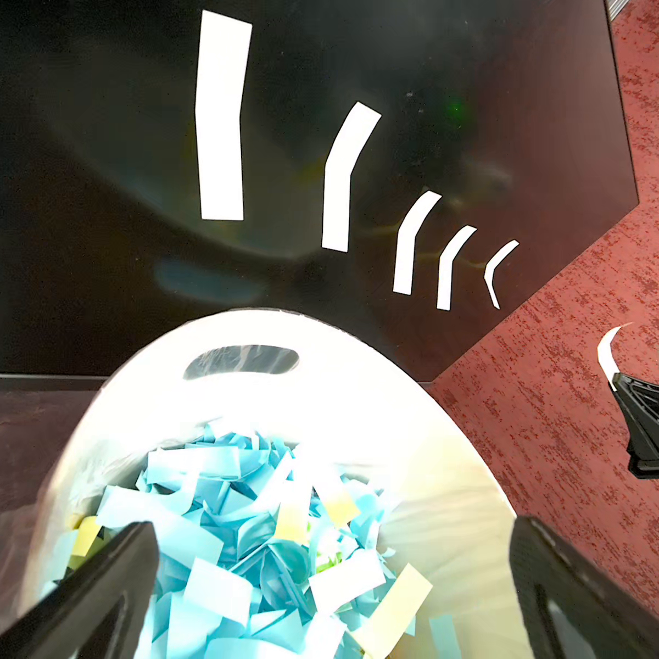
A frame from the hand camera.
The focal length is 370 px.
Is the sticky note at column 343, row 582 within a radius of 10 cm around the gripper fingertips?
no
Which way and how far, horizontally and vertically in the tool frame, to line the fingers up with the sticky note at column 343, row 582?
0.5 cm to the right, then 14.0 cm down
